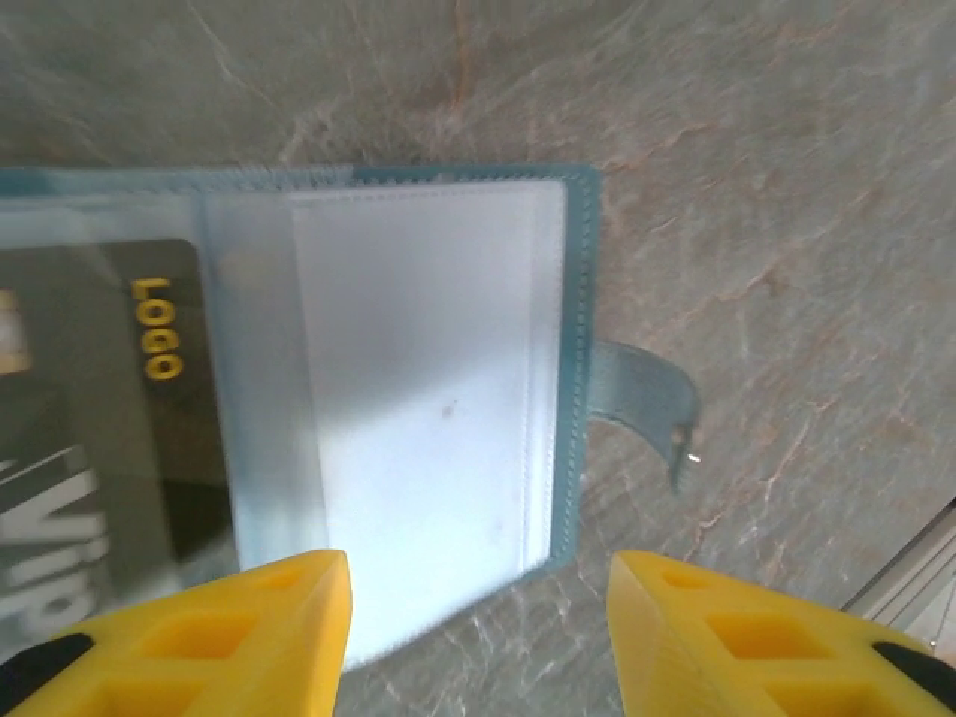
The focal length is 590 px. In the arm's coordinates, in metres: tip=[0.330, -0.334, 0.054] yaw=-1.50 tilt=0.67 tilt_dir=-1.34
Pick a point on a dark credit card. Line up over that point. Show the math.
Dark credit card: pixel (105, 405)
Where the gripper would land: (388, 497)
Offset right in the image ≈ -0.043 m
Offset up in the image ≈ 0.032 m
Image right, in the arm's axes = (cos(yaw), sin(yaw)) = (cos(-1.50), sin(-1.50)) = (0.071, -0.997)
Image up, in the arm's axes = (-sin(yaw), cos(yaw)) = (0.997, 0.071)
Move = offset right × image right + offset up × image up = -0.043 × (0.071, -0.997) + 0.032 × (0.997, 0.071) = (0.029, 0.045) m
Target = tip + move = (0.330, -0.334) + (0.029, 0.045) = (0.359, -0.289) m
Distance to move = √(0.029² + 0.045²) = 0.054 m
Lined up already (within 0.02 m)? 0.054 ≥ 0.02, so no
